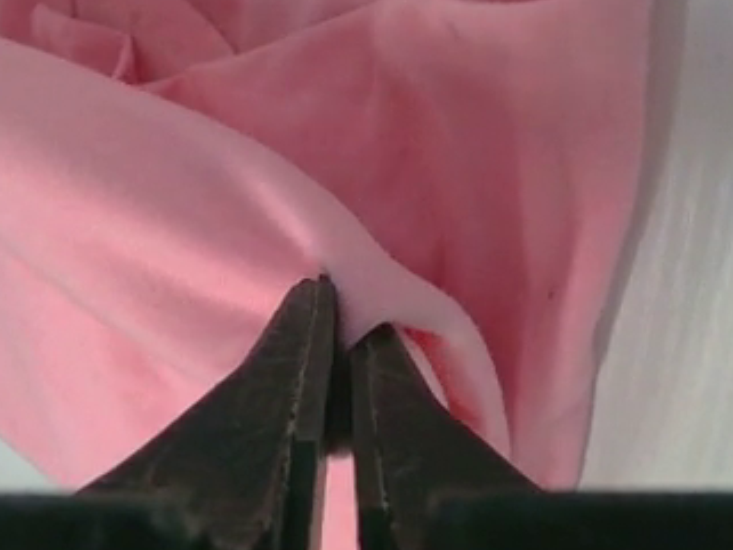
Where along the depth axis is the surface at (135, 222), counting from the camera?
Around 0.174 m.
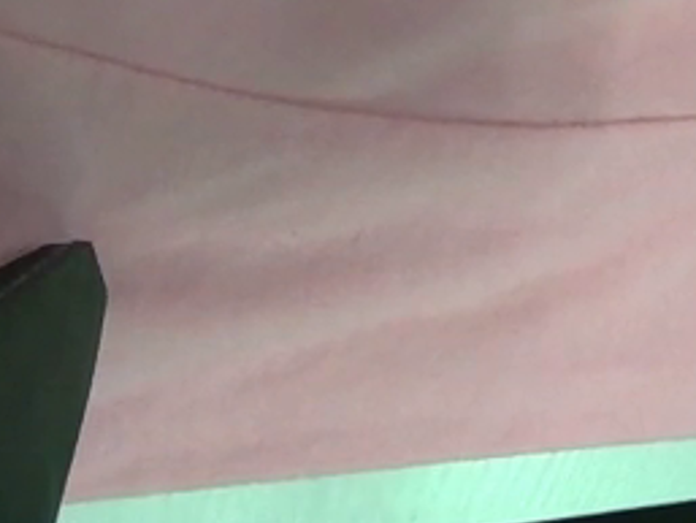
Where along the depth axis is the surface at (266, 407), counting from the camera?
Around 0.196 m.
